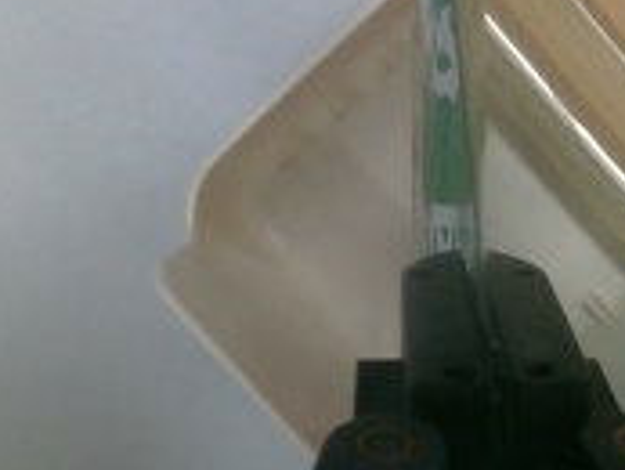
> Does the point at (196, 464) fall at a range of less than 55 cm from the camera? (yes/no)
yes
> The point at (594, 291) and the point at (457, 388): distance?
22.9 cm
> Measure how far the point at (370, 352) and the point at (23, 215) are from each other.
14.9 cm
> Depth reading at the point at (48, 37)?
31.8 cm
> Which one's nearer, the point at (34, 392) or the point at (457, 388)?
the point at (457, 388)
> I'd like the distance from the camera to the point at (594, 291).
29.2 cm
